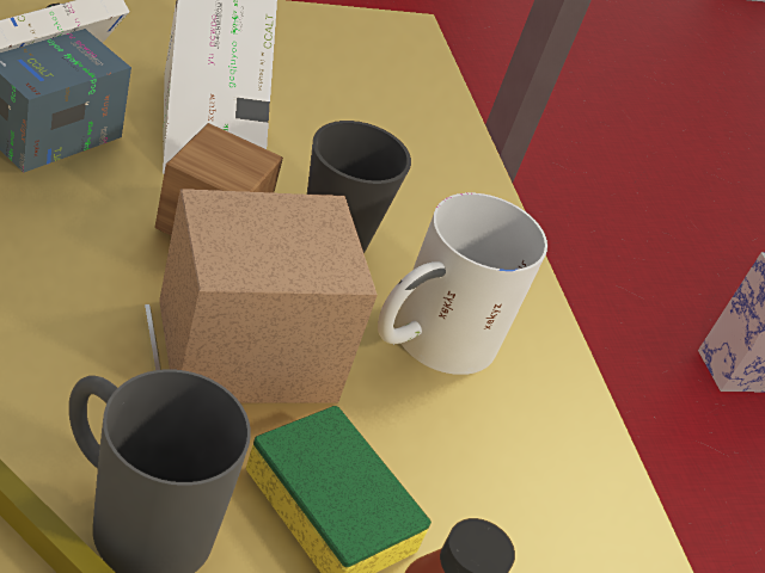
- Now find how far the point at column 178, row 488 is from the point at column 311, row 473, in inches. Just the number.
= 4.7
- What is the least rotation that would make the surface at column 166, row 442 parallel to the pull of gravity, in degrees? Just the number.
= 2
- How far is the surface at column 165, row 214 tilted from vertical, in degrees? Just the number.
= 0
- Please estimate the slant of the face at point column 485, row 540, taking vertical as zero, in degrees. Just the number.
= 90
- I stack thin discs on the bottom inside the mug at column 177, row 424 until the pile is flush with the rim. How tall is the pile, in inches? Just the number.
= 3.5
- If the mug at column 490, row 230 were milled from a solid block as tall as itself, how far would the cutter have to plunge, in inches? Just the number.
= 3.7
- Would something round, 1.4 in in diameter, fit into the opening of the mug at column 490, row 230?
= yep
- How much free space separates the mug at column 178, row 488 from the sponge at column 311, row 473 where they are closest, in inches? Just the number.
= 1.3
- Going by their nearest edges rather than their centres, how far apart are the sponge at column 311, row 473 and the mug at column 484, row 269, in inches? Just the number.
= 2.6
